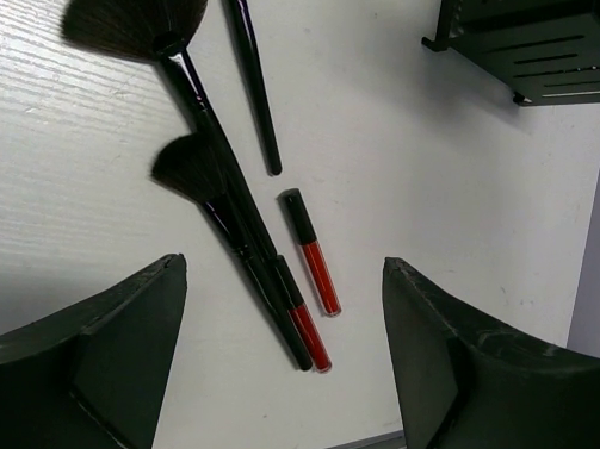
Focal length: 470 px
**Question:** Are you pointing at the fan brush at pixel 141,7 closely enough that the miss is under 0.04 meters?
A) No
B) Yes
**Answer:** A

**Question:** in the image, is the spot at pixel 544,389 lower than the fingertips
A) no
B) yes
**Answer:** B

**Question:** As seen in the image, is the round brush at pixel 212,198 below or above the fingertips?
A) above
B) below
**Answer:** A

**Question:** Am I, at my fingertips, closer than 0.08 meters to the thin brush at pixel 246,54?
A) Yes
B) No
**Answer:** B

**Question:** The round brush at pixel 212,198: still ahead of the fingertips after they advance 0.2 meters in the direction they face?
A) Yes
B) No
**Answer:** B

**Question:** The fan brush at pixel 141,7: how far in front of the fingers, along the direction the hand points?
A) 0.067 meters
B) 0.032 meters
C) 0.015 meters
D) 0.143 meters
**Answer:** D

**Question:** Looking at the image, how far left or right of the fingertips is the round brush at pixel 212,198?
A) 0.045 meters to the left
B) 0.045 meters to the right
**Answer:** A

